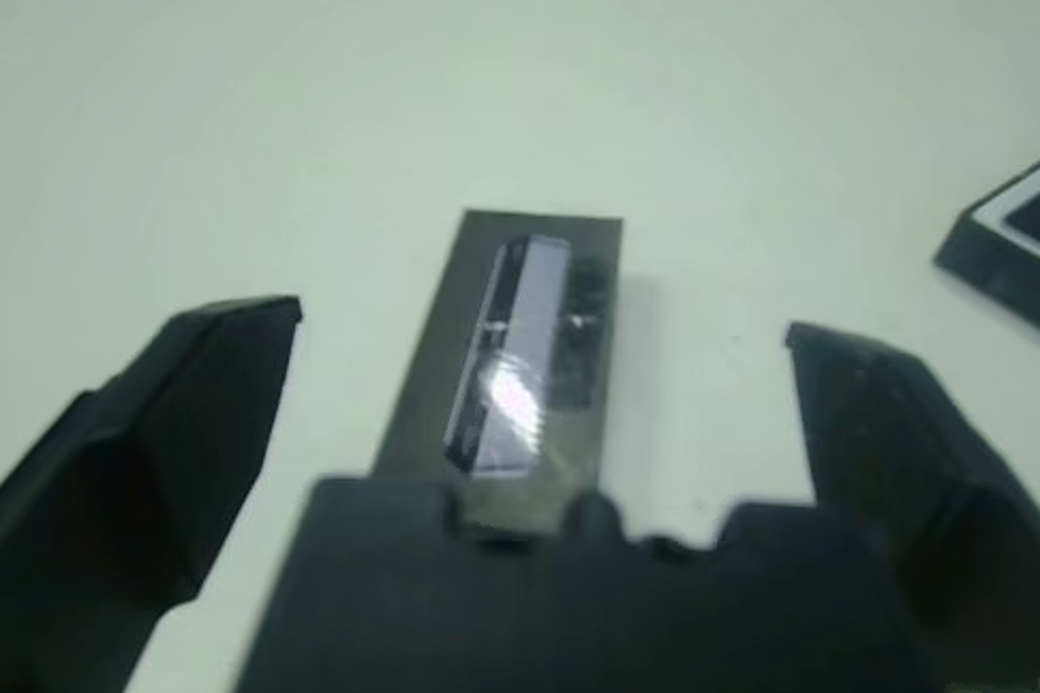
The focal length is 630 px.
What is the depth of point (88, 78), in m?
0.34
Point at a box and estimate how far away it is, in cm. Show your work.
Position in the image: (497, 418)
Opposite edges: (411, 361), (607, 380)
Apparent size = √((607 - 411)² + (380 - 361)²) = 197 px
Real size ≈ 5.1 cm
Depth = focal length × real size / apparent size = 630 × 5.1 / 197 = 16.3 cm
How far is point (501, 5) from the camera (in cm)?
37.4
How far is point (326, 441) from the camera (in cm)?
18.4
